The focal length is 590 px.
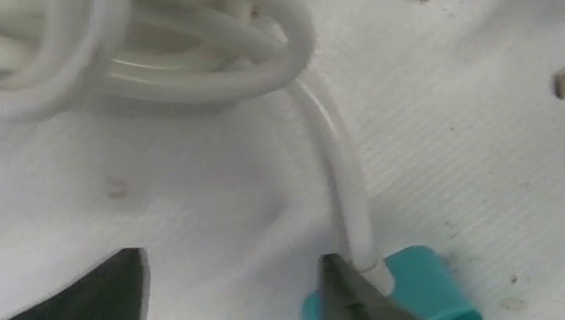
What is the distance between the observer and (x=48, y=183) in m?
0.155

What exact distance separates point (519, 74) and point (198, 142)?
93mm

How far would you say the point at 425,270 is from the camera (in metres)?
0.180

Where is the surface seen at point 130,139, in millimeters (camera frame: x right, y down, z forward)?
(-40, -5, 155)

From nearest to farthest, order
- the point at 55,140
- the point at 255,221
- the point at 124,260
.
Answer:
the point at 124,260, the point at 55,140, the point at 255,221

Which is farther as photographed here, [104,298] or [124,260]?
[124,260]

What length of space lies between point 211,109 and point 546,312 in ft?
0.483

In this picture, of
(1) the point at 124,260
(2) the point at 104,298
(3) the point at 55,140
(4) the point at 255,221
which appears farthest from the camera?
(4) the point at 255,221

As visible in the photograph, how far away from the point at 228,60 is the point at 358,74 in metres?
0.036

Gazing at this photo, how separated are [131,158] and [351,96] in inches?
2.45

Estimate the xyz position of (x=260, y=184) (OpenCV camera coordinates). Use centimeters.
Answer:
(-0.6, 0.7, 16.9)

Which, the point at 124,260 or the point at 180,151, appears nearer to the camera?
the point at 124,260

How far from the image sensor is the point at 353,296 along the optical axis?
4.22 inches

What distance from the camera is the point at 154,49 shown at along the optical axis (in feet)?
0.479

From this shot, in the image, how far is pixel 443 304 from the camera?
6.54 inches

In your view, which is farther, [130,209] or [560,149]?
[560,149]

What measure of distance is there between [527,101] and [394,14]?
0.169 ft

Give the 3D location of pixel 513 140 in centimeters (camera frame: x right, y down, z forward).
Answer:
(7.0, -0.6, 18.2)

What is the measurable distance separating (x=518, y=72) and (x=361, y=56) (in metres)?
0.048

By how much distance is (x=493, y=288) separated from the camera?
20.6 centimetres

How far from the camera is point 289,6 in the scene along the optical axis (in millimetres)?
127

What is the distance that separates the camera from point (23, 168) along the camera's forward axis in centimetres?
15.1

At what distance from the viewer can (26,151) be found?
0.491 feet
